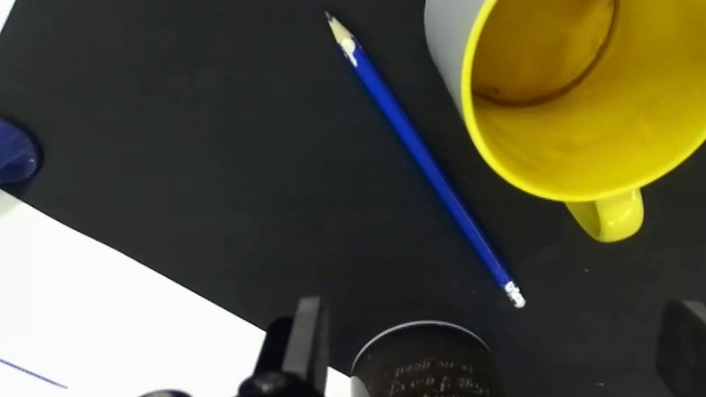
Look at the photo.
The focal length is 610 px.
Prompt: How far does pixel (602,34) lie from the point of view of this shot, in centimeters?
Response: About 25.7 centimeters.

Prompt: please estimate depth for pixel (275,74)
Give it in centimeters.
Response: About 27.3 centimeters.

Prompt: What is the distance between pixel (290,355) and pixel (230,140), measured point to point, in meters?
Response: About 0.176 meters.

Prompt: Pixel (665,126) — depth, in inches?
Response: About 7.8 inches.

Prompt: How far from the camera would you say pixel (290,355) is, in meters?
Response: About 0.127 meters.

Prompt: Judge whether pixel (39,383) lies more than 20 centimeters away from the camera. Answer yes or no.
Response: Yes.

